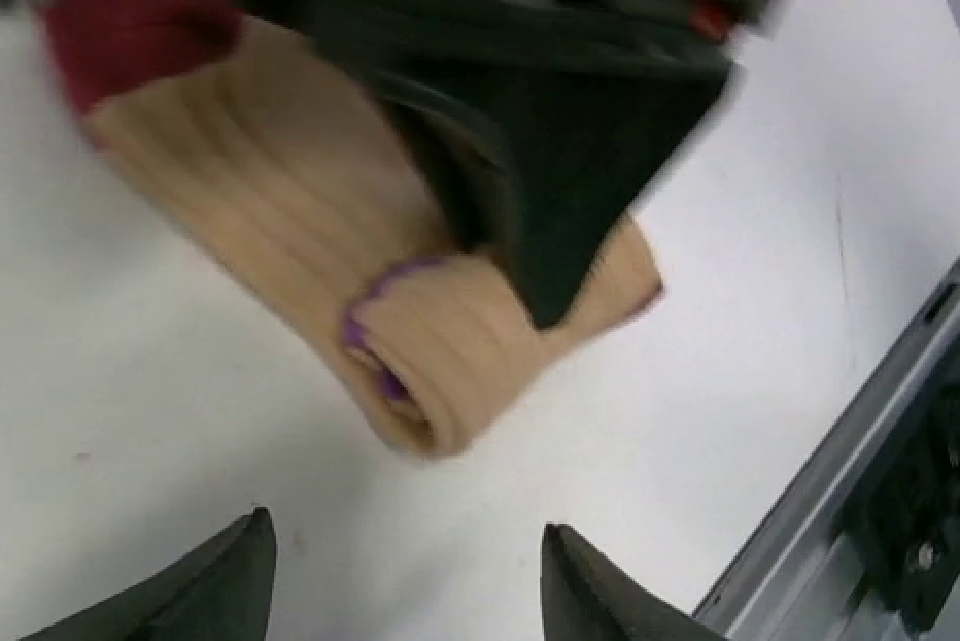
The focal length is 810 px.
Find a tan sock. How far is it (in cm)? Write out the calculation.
Pixel: (260, 147)
Edge pixels: (233, 54), (545, 366)
Apparent size = sqrt((545 - 233)^2 + (366 - 54)^2) = 441 px
Physical size: about 11.4 cm
Depth = focal length * physical size / apparent size = 810 * 11.4 / 441 = 20.9 cm
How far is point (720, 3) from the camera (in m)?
0.156
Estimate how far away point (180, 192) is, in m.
0.202
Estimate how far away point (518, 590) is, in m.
0.244
